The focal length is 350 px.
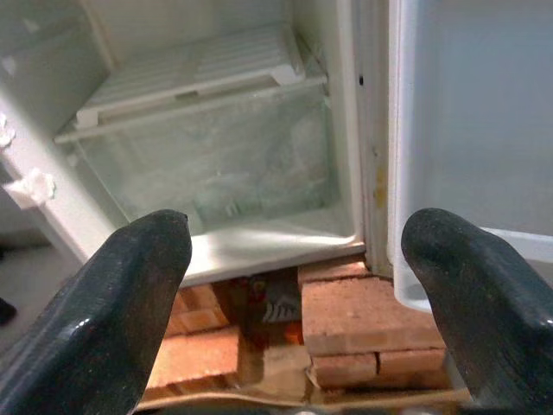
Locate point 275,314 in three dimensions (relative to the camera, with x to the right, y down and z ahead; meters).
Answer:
(-0.007, 0.226, 0.739)

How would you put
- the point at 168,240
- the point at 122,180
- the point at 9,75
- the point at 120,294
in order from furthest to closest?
the point at 122,180
the point at 9,75
the point at 168,240
the point at 120,294

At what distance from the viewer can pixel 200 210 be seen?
0.580 m

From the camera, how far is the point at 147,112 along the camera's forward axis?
46.8cm

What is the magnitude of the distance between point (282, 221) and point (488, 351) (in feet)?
1.713

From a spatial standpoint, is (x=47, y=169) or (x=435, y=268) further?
(x=47, y=169)

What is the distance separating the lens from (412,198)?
310 mm

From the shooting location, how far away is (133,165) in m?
0.513

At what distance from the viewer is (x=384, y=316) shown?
48.9 cm

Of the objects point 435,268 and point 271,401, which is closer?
point 435,268

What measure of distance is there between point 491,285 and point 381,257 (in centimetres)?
44.2

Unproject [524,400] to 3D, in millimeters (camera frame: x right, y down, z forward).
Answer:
(43, 33, 60)

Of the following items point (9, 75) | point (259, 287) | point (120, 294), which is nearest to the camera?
point (120, 294)

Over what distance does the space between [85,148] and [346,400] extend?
54.7 centimetres

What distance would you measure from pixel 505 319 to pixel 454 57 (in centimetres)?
23.9

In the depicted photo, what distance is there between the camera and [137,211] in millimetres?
565

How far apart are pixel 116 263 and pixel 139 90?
1.588 ft

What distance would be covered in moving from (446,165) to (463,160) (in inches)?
0.57

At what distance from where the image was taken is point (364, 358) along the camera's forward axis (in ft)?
1.701

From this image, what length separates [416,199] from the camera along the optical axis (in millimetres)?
313

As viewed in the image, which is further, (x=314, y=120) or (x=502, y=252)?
(x=314, y=120)

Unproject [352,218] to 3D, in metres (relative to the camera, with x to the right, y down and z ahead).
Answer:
(0.109, 0.015, 0.511)

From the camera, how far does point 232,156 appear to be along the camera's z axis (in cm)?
52.2
